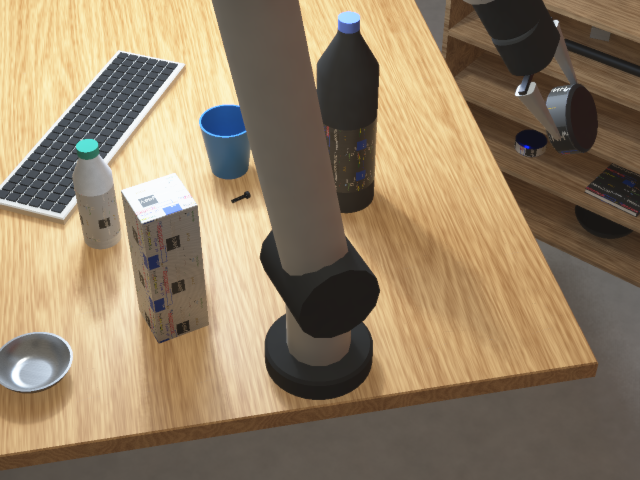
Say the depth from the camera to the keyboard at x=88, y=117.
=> 1.84 m.
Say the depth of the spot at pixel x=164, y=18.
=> 2.09 m.
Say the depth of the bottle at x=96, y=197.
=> 1.56 m.
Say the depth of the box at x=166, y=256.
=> 1.40 m.
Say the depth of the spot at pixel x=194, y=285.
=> 1.46 m.
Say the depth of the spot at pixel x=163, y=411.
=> 1.41 m.
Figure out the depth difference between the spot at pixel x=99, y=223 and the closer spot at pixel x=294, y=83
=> The spot at pixel x=99, y=223 is farther by 0.49 m.
